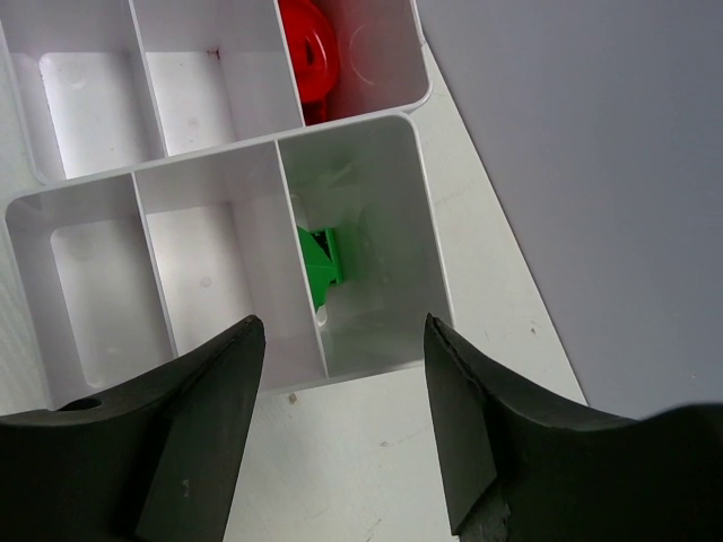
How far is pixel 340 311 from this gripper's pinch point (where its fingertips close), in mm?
107

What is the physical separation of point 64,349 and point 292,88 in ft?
0.537

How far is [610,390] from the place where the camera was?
35.9cm

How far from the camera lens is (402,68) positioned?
183 millimetres

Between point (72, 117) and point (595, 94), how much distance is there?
29.5 centimetres

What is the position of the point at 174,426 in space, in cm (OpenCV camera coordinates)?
(-3.4, 2.7, 7.9)

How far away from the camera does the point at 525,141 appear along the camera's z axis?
314mm

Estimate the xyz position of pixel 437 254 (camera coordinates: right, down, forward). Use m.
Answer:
(0.029, -0.009, 0.169)

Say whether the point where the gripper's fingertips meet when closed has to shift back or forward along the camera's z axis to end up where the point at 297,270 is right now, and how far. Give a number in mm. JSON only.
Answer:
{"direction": "forward", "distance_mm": 22}

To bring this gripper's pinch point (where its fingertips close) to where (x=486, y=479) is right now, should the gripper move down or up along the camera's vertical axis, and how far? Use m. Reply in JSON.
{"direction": "down", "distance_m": 0.019}

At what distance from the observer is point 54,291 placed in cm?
21.5

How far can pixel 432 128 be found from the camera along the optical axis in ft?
1.094

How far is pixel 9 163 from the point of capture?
0.225m

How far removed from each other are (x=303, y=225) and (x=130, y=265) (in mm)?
99

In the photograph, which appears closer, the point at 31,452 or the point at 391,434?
the point at 31,452

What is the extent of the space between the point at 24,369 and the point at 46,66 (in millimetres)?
159

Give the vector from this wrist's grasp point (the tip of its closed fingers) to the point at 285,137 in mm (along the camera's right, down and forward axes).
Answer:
(-22, -69, 14)

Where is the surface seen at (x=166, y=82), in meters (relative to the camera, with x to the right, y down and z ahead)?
(-0.113, -0.113, 0.254)

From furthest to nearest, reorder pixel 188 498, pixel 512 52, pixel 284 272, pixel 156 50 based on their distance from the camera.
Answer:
1. pixel 512 52
2. pixel 156 50
3. pixel 284 272
4. pixel 188 498

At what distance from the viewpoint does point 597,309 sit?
1.090ft

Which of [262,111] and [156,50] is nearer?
[262,111]

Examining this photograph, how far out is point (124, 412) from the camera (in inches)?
2.73

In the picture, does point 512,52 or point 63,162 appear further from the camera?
point 512,52

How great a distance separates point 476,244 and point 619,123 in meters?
0.126

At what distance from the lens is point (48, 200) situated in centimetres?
17.5

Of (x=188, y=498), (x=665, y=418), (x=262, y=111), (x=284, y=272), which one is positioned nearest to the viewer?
(x=665, y=418)

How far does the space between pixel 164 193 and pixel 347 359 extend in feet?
0.377
